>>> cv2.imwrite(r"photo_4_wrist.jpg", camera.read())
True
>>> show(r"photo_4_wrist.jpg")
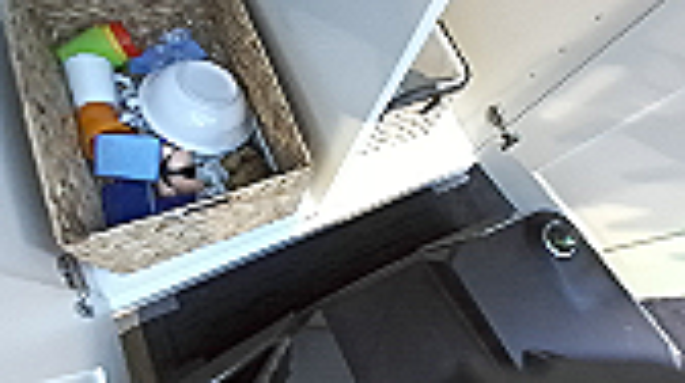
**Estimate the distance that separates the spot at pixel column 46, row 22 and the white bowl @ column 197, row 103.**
The direct distance between the spot at pixel column 46, row 22 and the white bowl @ column 197, row 103 works out to 12.5 inches.

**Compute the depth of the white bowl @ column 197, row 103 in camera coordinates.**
The camera's distance to the white bowl @ column 197, row 103 comes out to 23.1 inches.

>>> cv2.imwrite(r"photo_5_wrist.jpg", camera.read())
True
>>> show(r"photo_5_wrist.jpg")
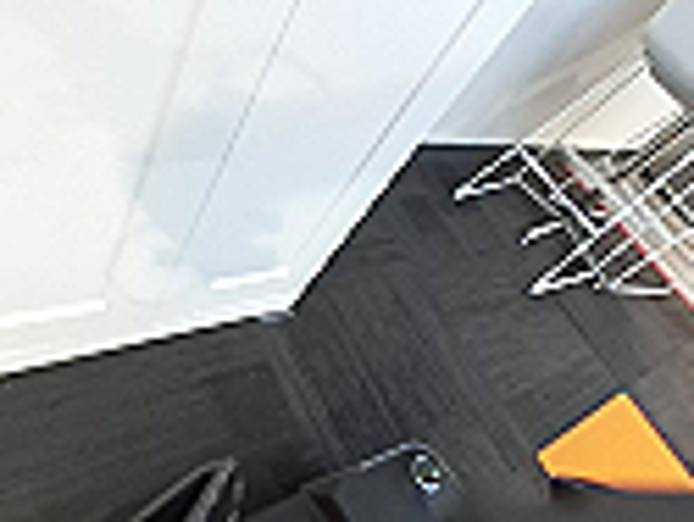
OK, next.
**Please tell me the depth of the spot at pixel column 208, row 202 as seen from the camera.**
The z-distance from the camera to the spot at pixel column 208, row 202 is 29.3 inches.

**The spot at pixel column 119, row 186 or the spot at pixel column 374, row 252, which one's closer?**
The nearer to the camera, of the spot at pixel column 374, row 252 and the spot at pixel column 119, row 186, is the spot at pixel column 119, row 186.

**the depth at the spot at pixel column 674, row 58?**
The camera's distance to the spot at pixel column 674, row 58 comes out to 63.4 inches.

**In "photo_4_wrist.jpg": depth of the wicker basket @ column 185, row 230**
Looking through the camera, the wicker basket @ column 185, row 230 is about 19.7 inches away.

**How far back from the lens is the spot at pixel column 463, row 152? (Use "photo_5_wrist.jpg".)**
The estimated depth of the spot at pixel column 463, row 152 from the camera is 91.9 inches.

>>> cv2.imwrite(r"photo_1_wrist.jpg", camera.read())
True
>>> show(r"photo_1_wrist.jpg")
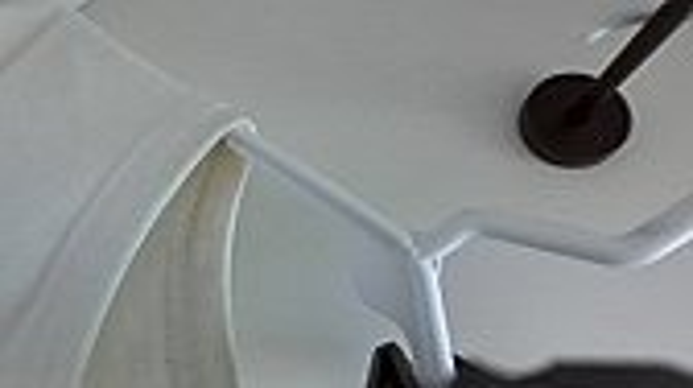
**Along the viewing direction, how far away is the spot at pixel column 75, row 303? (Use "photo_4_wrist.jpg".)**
The distance from the camera to the spot at pixel column 75, row 303 is 17.8 inches.

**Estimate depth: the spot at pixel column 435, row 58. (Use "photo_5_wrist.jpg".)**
The spot at pixel column 435, row 58 appears at a camera distance of 29.4 inches.

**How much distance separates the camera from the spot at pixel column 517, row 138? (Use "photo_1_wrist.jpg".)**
Along the camera's viewing axis, the spot at pixel column 517, row 138 is 7.9 inches out.

